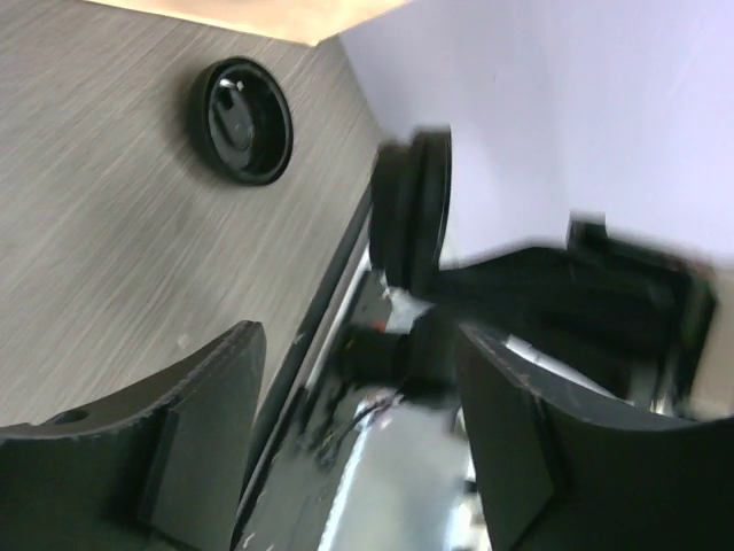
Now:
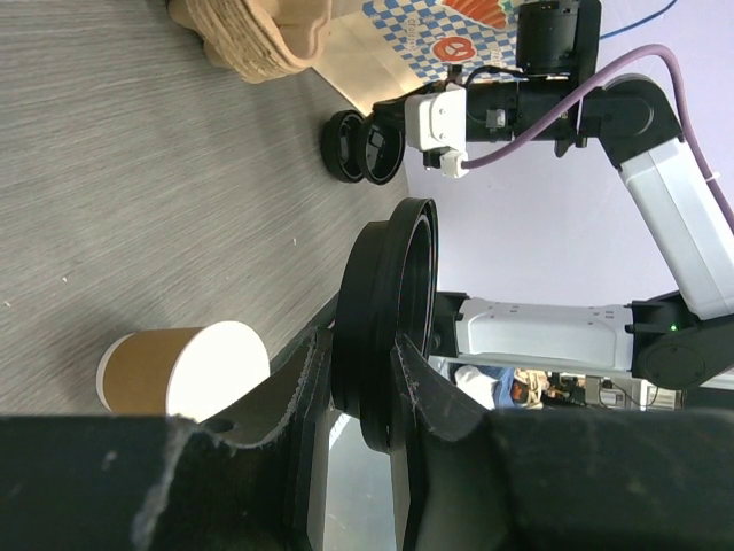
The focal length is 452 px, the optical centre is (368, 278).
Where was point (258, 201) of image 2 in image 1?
[71, 339]
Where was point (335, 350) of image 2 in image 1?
moved
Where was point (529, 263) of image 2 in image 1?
[564, 175]
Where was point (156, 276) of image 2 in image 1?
out of view
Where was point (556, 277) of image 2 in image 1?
[606, 187]
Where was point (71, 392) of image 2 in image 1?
out of view
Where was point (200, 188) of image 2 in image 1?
out of view
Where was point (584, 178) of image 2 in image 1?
[650, 39]
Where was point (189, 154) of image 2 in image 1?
out of view
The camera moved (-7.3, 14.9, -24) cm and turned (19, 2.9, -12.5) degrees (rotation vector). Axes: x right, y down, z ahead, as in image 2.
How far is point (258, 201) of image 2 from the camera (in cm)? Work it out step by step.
Same point in image 1: (71, 339)
Lens distortion: small
Corrected for the turn = (71, 339) rotated by (-19, -2.9, 12.5) degrees = (-14, 429)
Shift in x = -14 - 258 = -272 px
Pixels from centre = -14 - 368 = -382 px
Depth = (focal length * move right - pixels from centre * move ahead) / shift = (452 * (-7.3) - (-382) * (-24)) / (-272) = (-3299.6 - 9168) / (-272) = -12467.6 / (-272) = 45.8 cm
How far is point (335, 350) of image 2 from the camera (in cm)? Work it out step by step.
Same point in image 1: it moved, so can't triangulate
Estimated depth ≈ 12.8 cm
